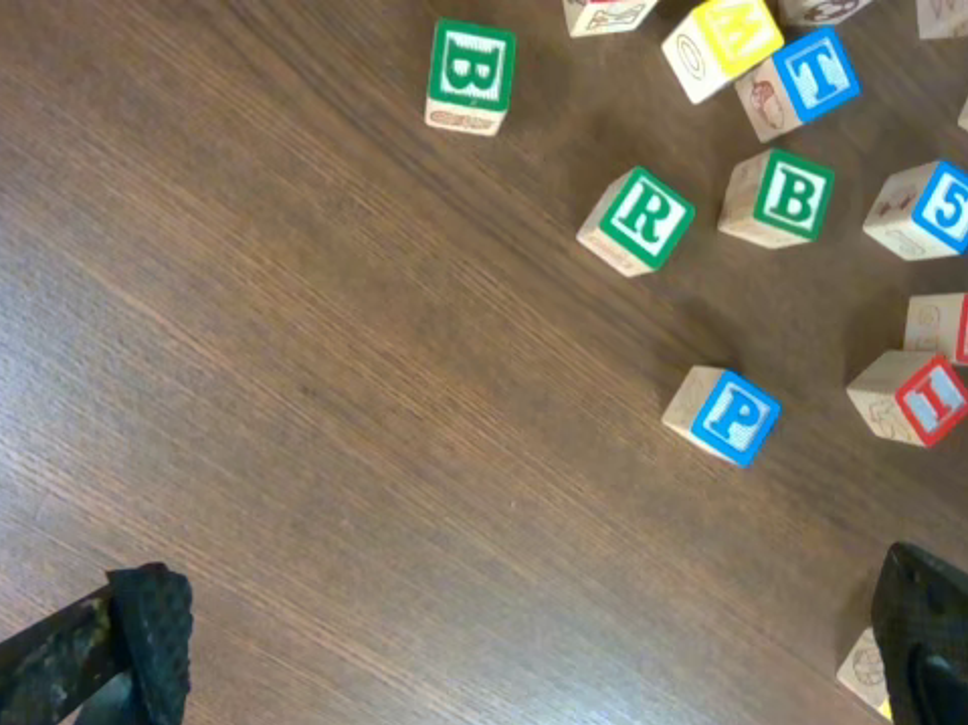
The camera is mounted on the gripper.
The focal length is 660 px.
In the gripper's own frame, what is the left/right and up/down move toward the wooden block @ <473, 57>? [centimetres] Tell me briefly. Move 1.4 centimeters left and 6.8 centimeters up.
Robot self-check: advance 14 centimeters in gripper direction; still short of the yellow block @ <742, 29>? Yes
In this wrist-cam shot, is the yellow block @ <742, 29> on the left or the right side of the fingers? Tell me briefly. Right, that's it.
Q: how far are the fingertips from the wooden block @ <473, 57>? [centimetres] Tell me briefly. The wooden block @ <473, 57> is 20.8 centimeters away.
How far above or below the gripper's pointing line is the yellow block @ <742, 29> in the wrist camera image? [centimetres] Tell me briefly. Roughly 7.8 centimeters up.
